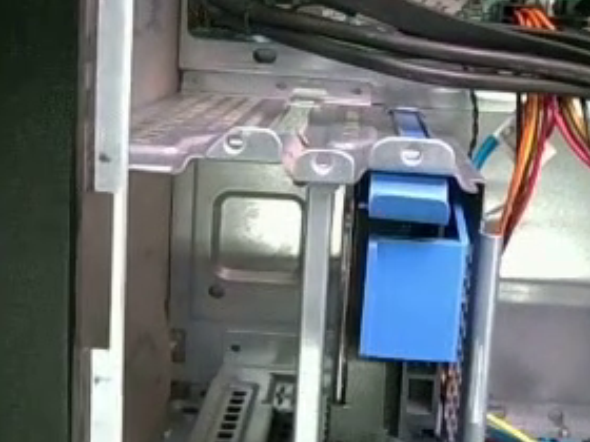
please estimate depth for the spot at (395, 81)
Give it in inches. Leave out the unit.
12.4
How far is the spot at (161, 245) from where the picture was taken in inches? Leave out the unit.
12.7
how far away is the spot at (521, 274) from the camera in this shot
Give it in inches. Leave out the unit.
13.3
